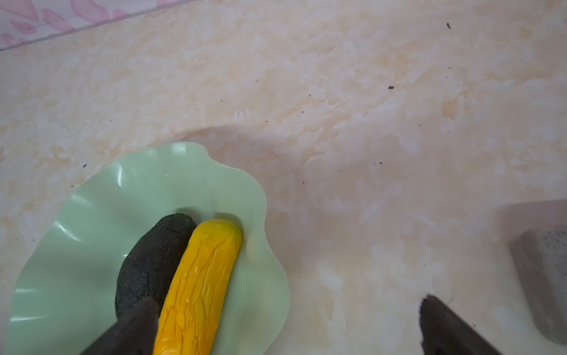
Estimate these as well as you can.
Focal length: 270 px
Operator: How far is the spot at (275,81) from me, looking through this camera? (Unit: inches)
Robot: 12.5
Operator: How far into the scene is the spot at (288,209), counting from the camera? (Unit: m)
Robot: 0.262
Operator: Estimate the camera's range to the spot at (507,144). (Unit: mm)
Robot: 233
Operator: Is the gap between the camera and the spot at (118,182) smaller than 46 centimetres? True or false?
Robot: True.
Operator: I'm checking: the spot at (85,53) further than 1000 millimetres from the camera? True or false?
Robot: False.
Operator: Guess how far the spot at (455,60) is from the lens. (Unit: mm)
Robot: 270
